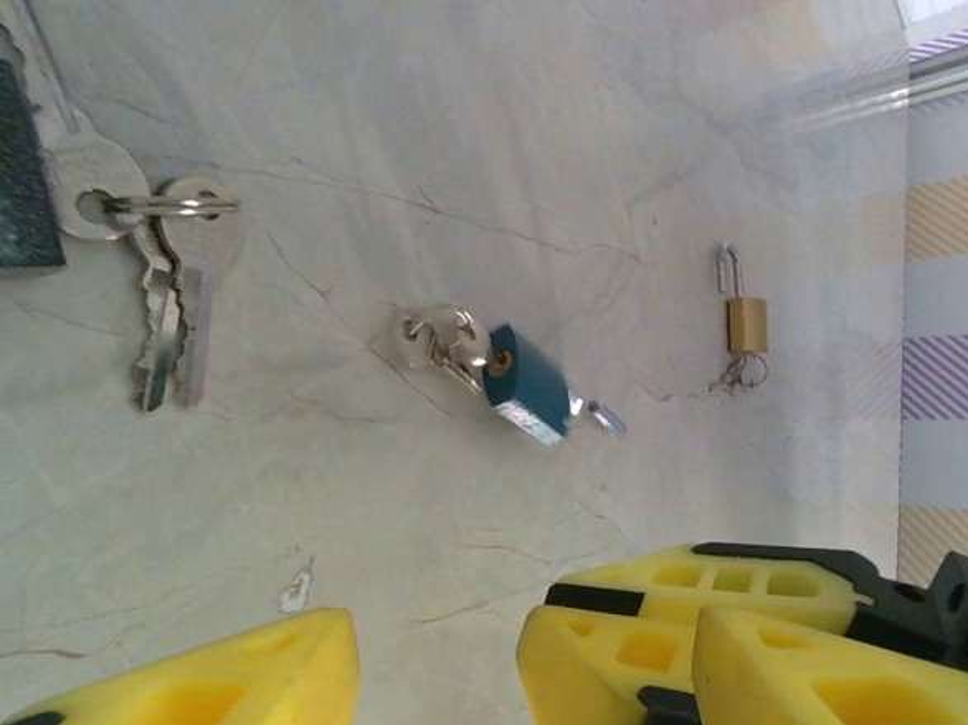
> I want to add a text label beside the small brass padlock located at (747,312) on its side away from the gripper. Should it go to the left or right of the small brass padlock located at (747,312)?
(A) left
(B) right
(B) right
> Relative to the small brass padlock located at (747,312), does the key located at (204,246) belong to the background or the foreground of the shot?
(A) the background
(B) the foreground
(B) the foreground
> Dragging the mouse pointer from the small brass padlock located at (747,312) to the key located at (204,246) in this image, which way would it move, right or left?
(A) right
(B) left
(B) left
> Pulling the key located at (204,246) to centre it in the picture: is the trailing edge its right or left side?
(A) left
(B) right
(A) left
